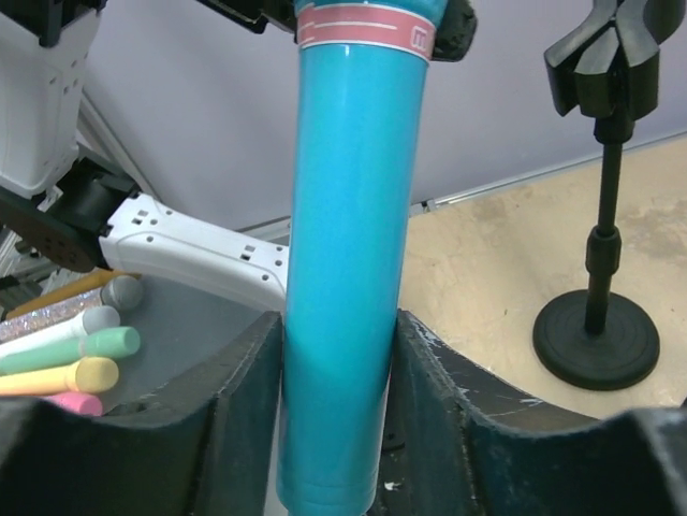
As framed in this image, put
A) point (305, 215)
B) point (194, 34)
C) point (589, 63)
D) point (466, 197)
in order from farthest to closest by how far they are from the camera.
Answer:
point (466, 197), point (194, 34), point (589, 63), point (305, 215)

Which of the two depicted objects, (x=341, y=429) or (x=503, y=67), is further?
(x=503, y=67)

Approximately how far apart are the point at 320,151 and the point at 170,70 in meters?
0.540

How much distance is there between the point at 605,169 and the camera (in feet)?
1.013

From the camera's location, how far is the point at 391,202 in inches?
4.73

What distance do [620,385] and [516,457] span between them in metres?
0.443

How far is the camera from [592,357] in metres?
0.430

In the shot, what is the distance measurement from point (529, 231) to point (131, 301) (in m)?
0.558

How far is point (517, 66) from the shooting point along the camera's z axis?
596 mm

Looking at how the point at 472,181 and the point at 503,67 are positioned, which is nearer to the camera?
the point at 503,67

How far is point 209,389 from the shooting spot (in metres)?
0.083

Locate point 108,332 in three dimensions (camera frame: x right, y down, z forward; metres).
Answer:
(-0.311, 0.099, 0.611)

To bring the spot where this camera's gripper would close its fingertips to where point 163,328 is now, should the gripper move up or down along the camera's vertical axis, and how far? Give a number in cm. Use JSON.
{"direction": "down", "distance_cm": 7.1}

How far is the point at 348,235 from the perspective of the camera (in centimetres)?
11.8

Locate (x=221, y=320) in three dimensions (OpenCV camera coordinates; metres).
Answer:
(-0.165, 0.085, 0.628)

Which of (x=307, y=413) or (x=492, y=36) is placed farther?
(x=492, y=36)

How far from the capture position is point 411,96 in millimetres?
117

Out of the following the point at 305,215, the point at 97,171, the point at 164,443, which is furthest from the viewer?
the point at 97,171

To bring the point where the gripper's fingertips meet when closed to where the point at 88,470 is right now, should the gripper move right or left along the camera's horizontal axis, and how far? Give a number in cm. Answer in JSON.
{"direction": "left", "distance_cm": 1.9}

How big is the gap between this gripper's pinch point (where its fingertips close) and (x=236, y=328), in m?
0.485

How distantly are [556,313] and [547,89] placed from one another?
32.1cm

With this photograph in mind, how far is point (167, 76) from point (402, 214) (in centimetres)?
55.2

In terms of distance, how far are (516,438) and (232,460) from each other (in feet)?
0.167

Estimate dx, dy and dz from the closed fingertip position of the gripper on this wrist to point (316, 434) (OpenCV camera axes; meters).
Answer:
(-0.005, 0.021, -0.019)

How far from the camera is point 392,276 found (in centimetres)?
12.6

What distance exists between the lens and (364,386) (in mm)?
128

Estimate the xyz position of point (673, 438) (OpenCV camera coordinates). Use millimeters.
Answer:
(23, 13, 32)
